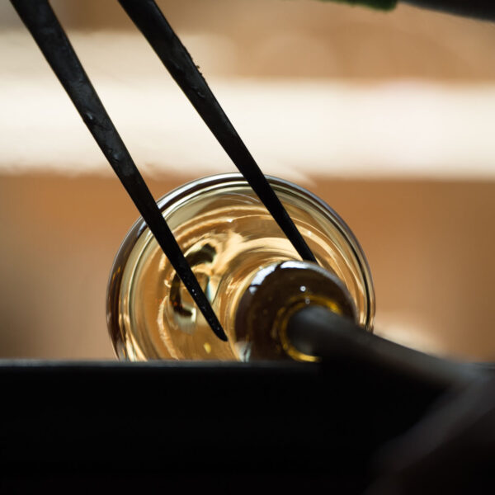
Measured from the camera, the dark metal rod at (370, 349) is 0.336 m away.
